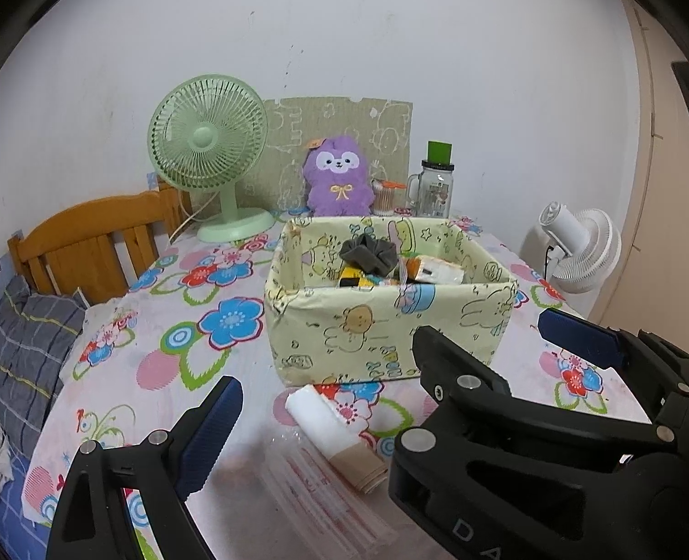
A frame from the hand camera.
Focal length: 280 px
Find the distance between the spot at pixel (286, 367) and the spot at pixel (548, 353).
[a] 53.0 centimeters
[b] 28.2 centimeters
[b] 28.2 centimeters

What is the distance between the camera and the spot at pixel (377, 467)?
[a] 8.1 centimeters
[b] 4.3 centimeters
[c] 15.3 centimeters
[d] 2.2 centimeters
[c] 15.3 centimeters

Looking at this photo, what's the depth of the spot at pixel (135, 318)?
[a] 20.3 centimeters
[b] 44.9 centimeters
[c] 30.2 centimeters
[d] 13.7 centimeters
[c] 30.2 centimeters

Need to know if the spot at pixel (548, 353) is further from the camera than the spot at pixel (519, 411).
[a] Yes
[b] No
[a] Yes

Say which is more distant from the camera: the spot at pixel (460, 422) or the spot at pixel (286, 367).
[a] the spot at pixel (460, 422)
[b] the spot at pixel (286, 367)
[b] the spot at pixel (286, 367)

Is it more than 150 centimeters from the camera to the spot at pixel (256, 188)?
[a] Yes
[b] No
[b] No

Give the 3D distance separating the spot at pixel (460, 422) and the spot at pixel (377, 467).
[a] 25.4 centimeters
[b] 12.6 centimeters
[b] 12.6 centimeters

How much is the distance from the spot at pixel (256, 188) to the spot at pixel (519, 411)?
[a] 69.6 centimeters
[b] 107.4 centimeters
[a] 69.6 centimeters

